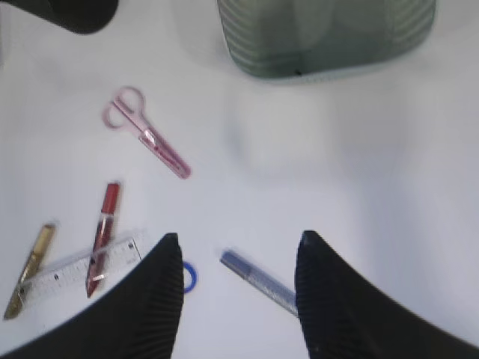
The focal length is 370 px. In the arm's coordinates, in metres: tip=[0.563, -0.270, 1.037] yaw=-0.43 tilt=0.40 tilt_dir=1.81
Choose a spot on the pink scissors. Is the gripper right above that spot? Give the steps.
Pink scissors: at (135, 123)
Where the gripper would land: (295, 162)
Offset right in the image ≈ -0.171 m
Offset up in the image ≈ 0.037 m
Image right, in the arm's axes = (cos(yaw), sin(yaw)) = (cos(-0.43), sin(-0.43)) = (0.909, -0.417)
Image up, in the arm's axes = (-sin(yaw), cos(yaw)) = (0.417, 0.909)
Move = offset right · image right + offset up · image up = -0.171 · (0.909, -0.417) + 0.037 · (0.417, 0.909) = (-0.140, 0.105) m
Target = tip + move = (0.563, -0.270) + (-0.140, 0.105) = (0.423, -0.165) m
Distance to move = √((-0.140)² + 0.105²) = 0.175 m
Lined up (within 0.02 m)? 0.175 ≥ 0.02, so no
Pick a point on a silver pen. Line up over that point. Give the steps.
Silver pen: at (268, 286)
Where the gripper would land: (295, 162)
Offset right in the image ≈ -0.024 m
Offset up in the image ≈ -0.121 m
Image right, in the arm's axes = (cos(yaw), sin(yaw)) = (cos(-0.43), sin(-0.43)) = (0.909, -0.417)
Image up, in the arm's axes = (-sin(yaw), cos(yaw)) = (0.417, 0.909)
Move = offset right · image right + offset up · image up = -0.024 · (0.909, -0.417) + (-0.121) · (0.417, 0.909) = (-0.072, -0.100) m
Target = tip + move = (0.563, -0.270) + (-0.072, -0.100) = (0.491, -0.370) m
Distance to move = √((-0.072)² + (-0.100)²) = 0.123 m
Already lined up (within 0.02 m)? 0.123 ≥ 0.02, so no
